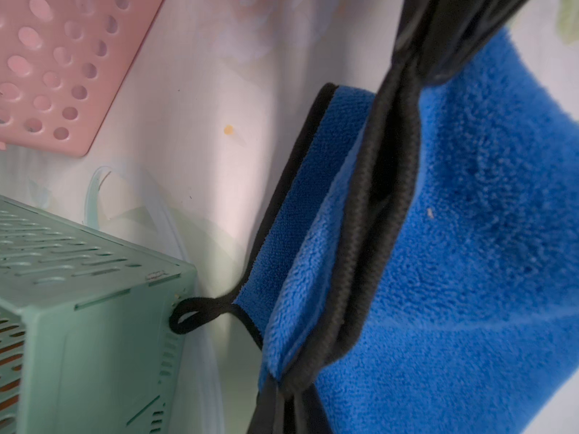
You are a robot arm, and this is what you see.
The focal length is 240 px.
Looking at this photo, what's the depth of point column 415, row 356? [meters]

About 0.106 metres.

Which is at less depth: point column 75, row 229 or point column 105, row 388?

The nearer one is point column 105, row 388.

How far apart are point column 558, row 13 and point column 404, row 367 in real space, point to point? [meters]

0.165 metres

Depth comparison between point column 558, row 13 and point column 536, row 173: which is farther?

Farther: point column 558, row 13

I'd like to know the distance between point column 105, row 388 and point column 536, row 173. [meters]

Close to 0.179 metres.

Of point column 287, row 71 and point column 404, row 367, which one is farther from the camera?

Point column 287, row 71, I'd say.

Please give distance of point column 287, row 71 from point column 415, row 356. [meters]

0.155 metres or so.

